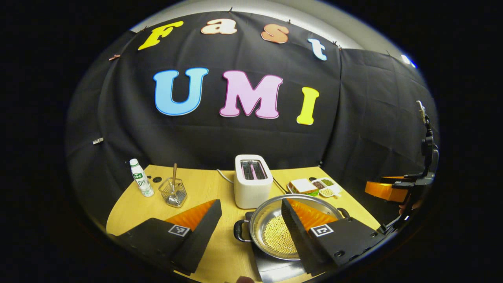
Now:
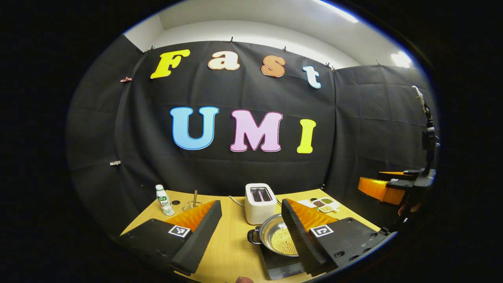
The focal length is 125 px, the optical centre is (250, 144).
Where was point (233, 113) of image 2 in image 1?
[225, 74]
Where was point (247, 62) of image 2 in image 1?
[245, 28]
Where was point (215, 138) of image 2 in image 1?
[203, 101]
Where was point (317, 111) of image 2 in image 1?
[321, 81]
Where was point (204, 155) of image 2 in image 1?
[189, 122]
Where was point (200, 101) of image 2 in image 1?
[188, 63]
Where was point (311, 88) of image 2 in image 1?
[316, 59]
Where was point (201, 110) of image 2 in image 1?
[188, 71]
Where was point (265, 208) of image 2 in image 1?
[259, 189]
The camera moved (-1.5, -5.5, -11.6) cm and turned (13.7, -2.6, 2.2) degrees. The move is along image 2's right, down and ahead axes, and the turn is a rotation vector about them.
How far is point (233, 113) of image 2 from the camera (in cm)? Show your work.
Same point in image 1: (225, 74)
Lens distortion: too large to triangulate
Depth: about 80.9 cm
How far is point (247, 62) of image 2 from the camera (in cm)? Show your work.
Same point in image 1: (245, 28)
Lens distortion: too large to triangulate
Depth: about 77.2 cm
